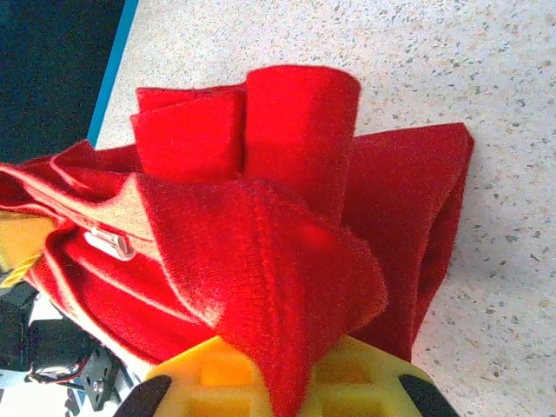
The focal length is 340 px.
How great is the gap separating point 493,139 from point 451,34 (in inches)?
2.72

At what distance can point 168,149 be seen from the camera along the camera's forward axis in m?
0.099

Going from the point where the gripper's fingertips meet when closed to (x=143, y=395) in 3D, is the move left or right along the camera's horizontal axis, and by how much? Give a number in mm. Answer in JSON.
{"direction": "left", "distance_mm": 25}

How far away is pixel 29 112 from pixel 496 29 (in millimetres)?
708

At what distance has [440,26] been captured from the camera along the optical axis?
0.639ft

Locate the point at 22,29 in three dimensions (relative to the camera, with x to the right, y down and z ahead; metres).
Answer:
(-0.429, -0.304, 0.562)

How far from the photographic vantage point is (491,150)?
16.6cm

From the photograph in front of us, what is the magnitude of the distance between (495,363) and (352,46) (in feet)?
0.682

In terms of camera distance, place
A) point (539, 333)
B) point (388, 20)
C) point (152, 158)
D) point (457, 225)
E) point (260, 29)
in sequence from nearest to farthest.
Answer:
point (152, 158) < point (539, 333) < point (457, 225) < point (388, 20) < point (260, 29)

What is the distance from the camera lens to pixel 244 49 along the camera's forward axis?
326 mm

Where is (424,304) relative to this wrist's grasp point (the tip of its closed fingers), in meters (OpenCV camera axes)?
(0.071, 0.012, 0.076)

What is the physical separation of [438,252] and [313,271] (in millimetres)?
124

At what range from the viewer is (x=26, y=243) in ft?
0.705

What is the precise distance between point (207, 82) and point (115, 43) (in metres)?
0.417

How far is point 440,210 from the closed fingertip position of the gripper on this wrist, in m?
0.112

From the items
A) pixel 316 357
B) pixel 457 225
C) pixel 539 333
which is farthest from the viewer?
pixel 457 225

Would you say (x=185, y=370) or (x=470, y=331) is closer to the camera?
(x=185, y=370)

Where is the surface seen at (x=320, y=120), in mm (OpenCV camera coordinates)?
(10, -22, 81)

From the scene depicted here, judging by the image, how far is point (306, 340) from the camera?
6.1cm

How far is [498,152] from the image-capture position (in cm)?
16.4

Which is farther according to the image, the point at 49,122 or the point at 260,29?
the point at 49,122

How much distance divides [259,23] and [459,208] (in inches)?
10.00

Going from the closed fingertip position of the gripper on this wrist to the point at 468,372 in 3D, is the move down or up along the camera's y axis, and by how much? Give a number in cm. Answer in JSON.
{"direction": "down", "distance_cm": 4.0}

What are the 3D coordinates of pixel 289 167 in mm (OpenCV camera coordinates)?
(2, -11, 81)

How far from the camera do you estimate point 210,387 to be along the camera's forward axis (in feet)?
0.198

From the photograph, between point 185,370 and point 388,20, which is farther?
point 388,20

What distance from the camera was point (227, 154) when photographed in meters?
0.089
